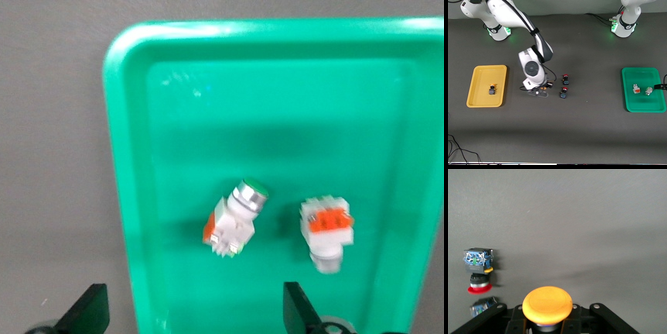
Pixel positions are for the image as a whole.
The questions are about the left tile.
end effector aim correction toward the tray at 275,115 (millimetres; positive means right and up)	+59, +115
fingertip approach offset of the tray at 275,115 (millimetres)	93
